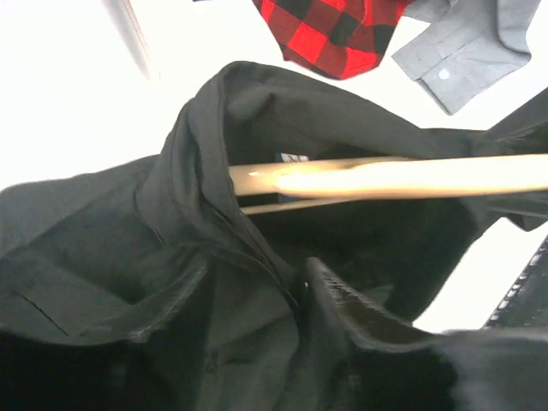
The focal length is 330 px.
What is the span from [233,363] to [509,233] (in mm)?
362

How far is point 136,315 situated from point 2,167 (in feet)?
1.39

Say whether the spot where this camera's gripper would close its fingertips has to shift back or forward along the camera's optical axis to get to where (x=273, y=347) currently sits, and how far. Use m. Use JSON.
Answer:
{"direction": "forward", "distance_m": 0.154}

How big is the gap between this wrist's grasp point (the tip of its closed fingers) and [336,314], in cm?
6.8

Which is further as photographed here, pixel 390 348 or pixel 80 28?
pixel 80 28

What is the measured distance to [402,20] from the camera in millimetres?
445

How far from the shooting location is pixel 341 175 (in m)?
0.12

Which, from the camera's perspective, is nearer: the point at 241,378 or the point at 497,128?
the point at 497,128

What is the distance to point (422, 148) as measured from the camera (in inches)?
4.87

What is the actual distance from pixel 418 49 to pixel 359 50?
90mm

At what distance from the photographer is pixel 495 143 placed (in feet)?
0.47

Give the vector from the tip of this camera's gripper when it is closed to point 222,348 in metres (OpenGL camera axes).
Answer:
(-0.043, -0.103, -0.153)

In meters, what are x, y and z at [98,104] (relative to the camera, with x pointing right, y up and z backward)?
(-0.220, 0.128, -0.403)

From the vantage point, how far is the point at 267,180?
12.3cm

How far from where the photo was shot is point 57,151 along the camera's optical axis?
1.285 feet

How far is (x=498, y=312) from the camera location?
0.39 m

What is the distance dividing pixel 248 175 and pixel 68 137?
0.37 meters

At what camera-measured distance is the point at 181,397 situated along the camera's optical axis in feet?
0.31

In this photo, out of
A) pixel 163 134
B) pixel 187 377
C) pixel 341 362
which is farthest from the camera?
pixel 163 134

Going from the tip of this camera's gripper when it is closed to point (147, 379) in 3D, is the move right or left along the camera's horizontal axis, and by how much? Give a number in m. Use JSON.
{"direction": "left", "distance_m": 0.019}

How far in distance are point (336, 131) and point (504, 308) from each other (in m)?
0.40

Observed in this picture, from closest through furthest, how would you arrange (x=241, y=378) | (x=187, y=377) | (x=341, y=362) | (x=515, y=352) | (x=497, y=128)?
(x=515, y=352) < (x=341, y=362) < (x=187, y=377) < (x=497, y=128) < (x=241, y=378)

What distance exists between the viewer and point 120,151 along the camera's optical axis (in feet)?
1.30

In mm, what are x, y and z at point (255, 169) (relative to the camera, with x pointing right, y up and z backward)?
(-8, 14, -123)

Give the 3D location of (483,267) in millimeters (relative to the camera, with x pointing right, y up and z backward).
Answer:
(248, -72, -399)

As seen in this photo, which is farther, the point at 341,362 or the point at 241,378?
the point at 241,378

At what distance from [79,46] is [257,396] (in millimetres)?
454
